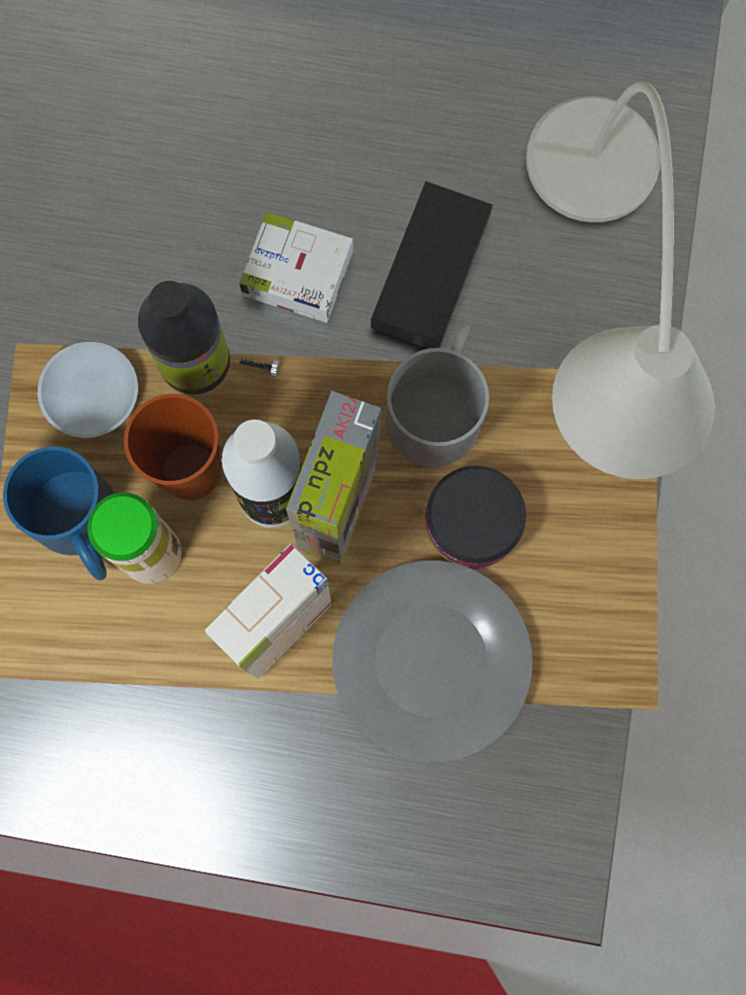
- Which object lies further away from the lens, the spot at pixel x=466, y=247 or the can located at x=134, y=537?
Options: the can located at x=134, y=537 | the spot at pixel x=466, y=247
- the spot at pixel x=466, y=247
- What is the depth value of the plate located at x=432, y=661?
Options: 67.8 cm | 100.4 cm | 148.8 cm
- 100.4 cm
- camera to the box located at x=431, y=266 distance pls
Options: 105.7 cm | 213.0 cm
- 105.7 cm
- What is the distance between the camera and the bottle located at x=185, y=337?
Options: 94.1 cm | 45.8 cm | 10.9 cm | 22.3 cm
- 94.1 cm
